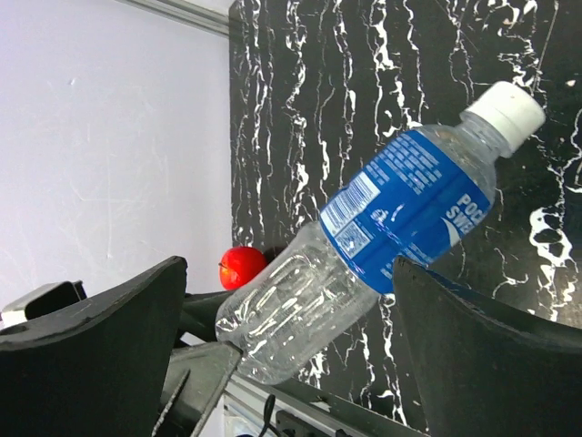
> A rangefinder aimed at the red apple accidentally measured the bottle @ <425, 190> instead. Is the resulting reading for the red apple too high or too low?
Too low
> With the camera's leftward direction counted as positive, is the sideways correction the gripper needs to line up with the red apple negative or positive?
Positive
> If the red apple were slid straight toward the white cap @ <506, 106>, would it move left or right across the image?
Right
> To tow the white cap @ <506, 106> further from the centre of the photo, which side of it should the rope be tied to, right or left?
Right
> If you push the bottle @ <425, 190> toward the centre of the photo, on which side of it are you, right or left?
Right
